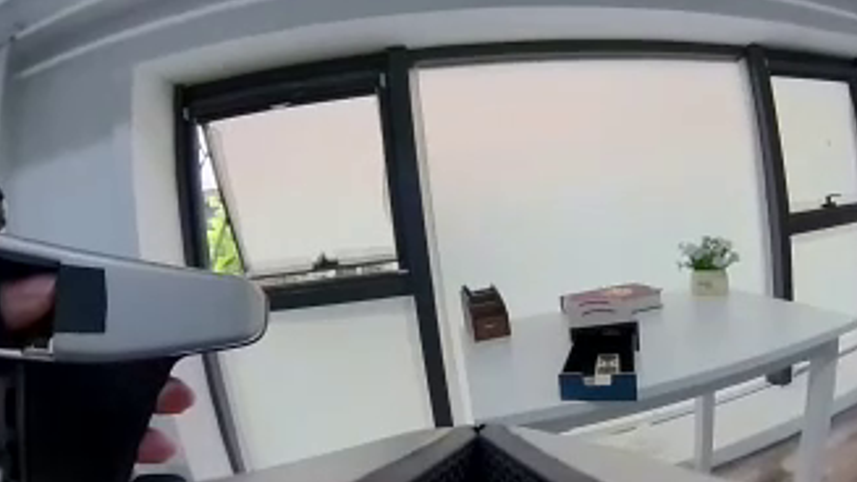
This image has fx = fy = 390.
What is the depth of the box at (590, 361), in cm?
75.1
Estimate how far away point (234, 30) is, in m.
1.107
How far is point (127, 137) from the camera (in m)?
1.067
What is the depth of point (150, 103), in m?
1.166
